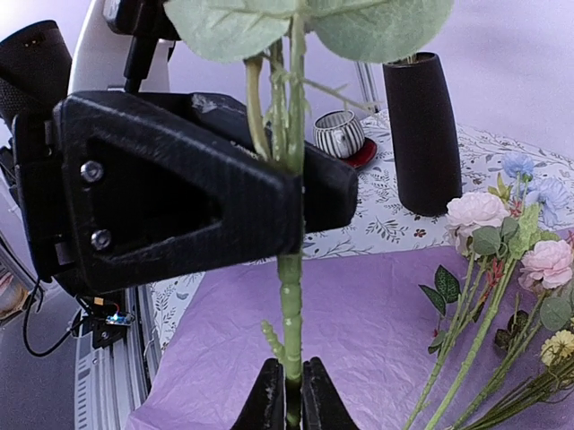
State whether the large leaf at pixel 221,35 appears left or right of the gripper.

left

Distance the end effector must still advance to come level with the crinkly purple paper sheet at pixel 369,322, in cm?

16.5

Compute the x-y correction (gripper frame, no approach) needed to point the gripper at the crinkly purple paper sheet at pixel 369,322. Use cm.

right by 8.7 and down by 15.0

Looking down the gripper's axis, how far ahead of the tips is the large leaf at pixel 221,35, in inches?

0.6

